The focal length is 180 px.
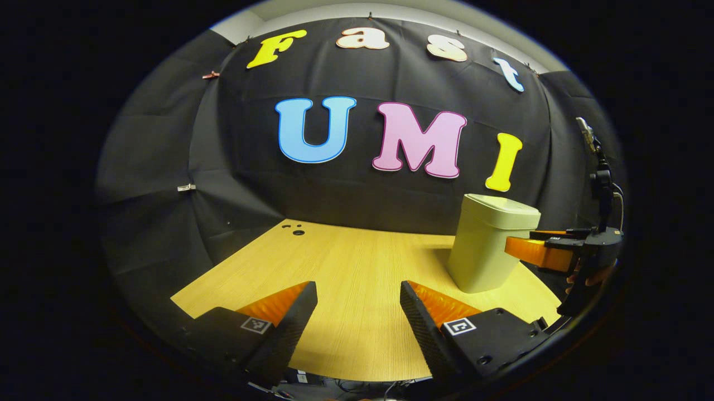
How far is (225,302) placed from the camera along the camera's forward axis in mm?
293

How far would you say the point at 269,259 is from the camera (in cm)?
53.6

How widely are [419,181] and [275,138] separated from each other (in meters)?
0.645

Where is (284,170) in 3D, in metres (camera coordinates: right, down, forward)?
(-0.327, -0.187, 0.732)

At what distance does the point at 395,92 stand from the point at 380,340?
2.863ft

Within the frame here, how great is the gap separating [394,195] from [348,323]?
57.1cm

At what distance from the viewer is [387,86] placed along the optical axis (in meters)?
0.543

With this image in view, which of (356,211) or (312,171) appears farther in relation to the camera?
(356,211)

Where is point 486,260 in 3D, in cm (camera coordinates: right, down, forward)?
(32.2, 15.2, 34.7)

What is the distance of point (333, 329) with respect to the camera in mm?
298

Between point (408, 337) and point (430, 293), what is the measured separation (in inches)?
11.60

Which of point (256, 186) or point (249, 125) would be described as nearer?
point (249, 125)

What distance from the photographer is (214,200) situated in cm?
65.7

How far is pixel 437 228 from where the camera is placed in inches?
30.63

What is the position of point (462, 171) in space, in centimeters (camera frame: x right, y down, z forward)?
(43.5, -17.0, 63.9)

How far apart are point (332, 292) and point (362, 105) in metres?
0.730

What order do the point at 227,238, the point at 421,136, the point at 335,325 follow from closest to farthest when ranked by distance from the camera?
the point at 335,325 < the point at 421,136 < the point at 227,238

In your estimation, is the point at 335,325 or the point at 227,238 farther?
the point at 227,238

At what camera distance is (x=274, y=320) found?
78 mm

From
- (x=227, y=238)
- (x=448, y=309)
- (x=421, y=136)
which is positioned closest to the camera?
(x=448, y=309)

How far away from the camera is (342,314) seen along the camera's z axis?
0.347 m

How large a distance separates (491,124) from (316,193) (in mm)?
859

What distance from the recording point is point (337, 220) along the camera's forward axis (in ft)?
2.765
